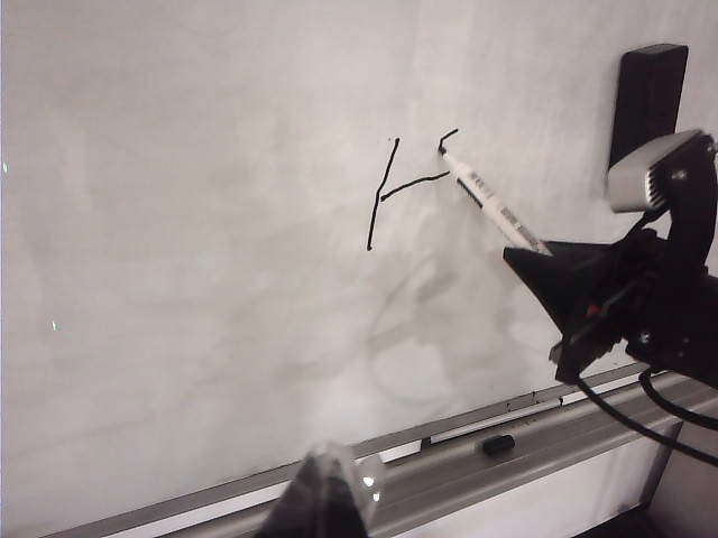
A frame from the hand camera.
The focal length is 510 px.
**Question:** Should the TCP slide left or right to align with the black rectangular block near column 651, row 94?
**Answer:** Right, I think.

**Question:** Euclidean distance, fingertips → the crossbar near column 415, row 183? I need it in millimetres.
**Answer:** That's about 236 mm.

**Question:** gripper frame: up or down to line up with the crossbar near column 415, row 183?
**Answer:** Go up.

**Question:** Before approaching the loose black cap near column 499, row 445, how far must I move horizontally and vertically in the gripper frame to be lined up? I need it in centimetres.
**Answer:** Go 15.0 cm right and 23.8 cm down.

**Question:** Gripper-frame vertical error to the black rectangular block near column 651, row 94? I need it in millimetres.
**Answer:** Shift 114 mm up.

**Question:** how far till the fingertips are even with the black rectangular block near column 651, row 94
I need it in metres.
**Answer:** The black rectangular block near column 651, row 94: 0.299 m.

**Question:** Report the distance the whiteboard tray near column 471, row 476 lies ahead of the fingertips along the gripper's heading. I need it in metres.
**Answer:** Something like 0.212 m.

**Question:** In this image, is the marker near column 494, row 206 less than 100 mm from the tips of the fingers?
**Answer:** no

